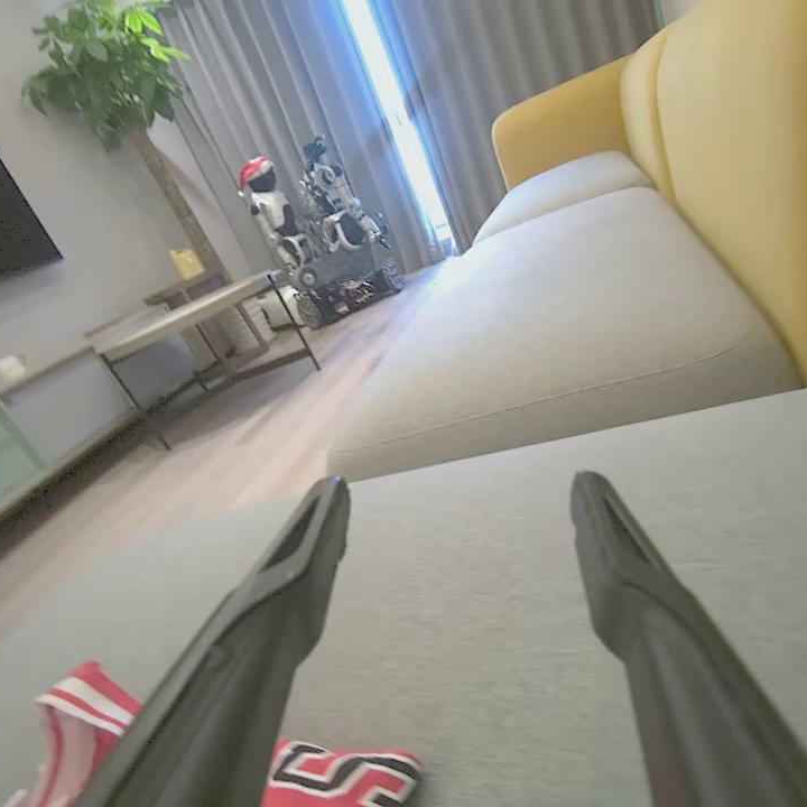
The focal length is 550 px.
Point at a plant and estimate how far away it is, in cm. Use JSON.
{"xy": [110, 82], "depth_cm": 280.8}
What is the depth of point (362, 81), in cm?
334.7
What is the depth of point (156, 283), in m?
3.144
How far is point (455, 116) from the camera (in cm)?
335.2
